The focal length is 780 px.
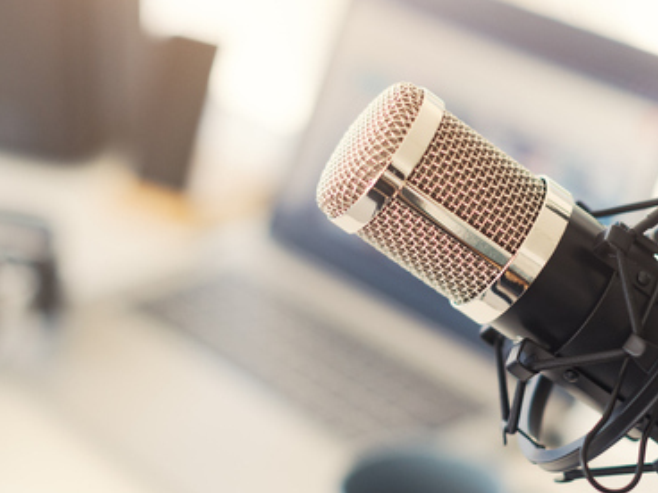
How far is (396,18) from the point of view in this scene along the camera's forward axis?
2.58ft

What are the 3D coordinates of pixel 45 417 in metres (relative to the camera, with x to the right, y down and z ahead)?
(-0.22, 0.13, 0.62)

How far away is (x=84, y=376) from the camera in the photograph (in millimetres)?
653

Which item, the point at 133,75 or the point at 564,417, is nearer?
the point at 564,417

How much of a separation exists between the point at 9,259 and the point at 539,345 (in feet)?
1.89

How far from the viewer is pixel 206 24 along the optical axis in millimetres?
1147

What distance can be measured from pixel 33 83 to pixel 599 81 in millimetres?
636

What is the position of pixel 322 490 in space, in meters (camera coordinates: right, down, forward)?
(0.00, 0.17, 0.56)

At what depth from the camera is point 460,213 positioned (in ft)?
0.81

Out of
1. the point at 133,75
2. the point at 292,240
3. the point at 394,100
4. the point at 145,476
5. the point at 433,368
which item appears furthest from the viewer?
the point at 133,75

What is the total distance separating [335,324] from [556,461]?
1.67ft

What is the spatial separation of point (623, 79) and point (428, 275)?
48cm

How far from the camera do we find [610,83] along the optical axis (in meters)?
0.67

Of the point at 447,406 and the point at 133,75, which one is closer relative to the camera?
the point at 447,406

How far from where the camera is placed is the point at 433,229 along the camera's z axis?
0.82 feet

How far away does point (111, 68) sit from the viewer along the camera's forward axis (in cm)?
100

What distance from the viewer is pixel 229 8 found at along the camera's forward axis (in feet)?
3.76

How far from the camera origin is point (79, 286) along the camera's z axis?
0.78 metres

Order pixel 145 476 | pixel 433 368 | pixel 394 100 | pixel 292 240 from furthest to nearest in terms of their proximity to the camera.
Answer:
1. pixel 292 240
2. pixel 433 368
3. pixel 145 476
4. pixel 394 100

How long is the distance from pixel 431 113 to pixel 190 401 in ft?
1.48

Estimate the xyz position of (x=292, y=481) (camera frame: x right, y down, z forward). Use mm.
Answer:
(-26, 169, 567)

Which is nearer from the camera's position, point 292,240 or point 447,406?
point 447,406

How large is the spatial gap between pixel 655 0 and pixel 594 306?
28.4 inches
